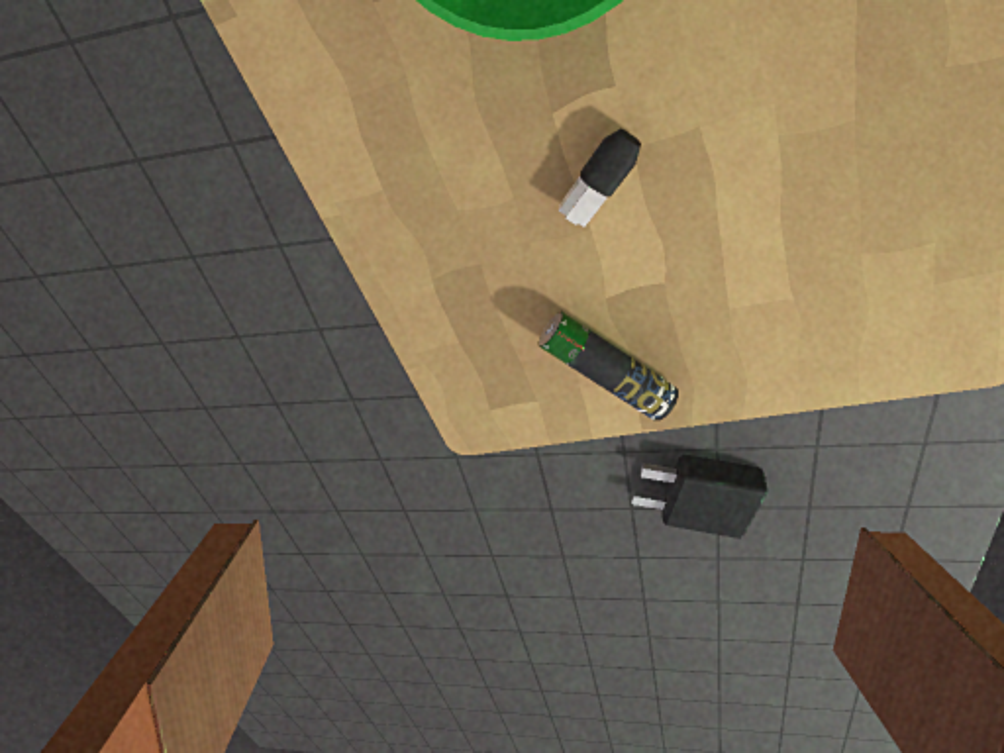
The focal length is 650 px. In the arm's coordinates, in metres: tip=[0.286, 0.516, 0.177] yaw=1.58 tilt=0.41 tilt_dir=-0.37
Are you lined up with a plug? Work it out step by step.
Plug: pixel (601, 177)
Where the gripper would land: (604, 151)
Gap right in the picture ~ 0.000 m
Gap up in the picture ~ -0.009 m
Picture right, in the arm's axes = (cos(yaw), sin(yaw)) = (cos(1.58), sin(1.58)) = (-0.009, 1.000)
Picture up, in the arm's axes = (-sin(yaw), cos(yaw)) = (-1.000, -0.009)
Move = gap right * picture right + gap up * picture up = 0.000 * (-0.009, 1.000) + (-0.009) * (-1.000, -0.009) = (0.009, 0.000) m
New position = tip + move = (0.286, 0.516) + (0.009, 0.000) = (0.295, 0.516) m
Distance to move = sqrt(0.009**2 + 0.000**2) = 0.009 m
Lined up (within 0.02 m)? 0.009 < 0.02, so yes
